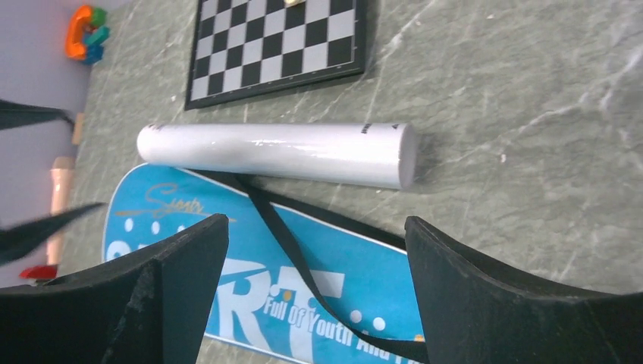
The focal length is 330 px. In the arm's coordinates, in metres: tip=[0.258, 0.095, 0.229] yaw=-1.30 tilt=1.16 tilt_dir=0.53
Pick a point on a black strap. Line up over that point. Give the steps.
Black strap: at (409, 349)
Spot straight below the gripper: (430, 239)
Error right in the image ≈ -0.015 m
Error up in the image ≈ -0.096 m
Image right, in the arm's axes = (cos(yaw), sin(yaw)) = (cos(-1.30), sin(-1.30)) = (0.267, -0.964)
Image up, in the arm's axes = (-sin(yaw), cos(yaw)) = (0.964, 0.267)
Move = error right × image right + error up × image up = -0.015 × (0.267, -0.964) + (-0.096) × (0.964, 0.267) = (-0.097, -0.011) m
Goal = tip + move = (0.258, 0.095) + (-0.097, -0.011) = (0.161, 0.084) m
Length of the move = √((-0.097)² + (-0.011)²) = 0.098 m
Lined up before the move (within 0.02 m)? 0.098 ≥ 0.02, so no
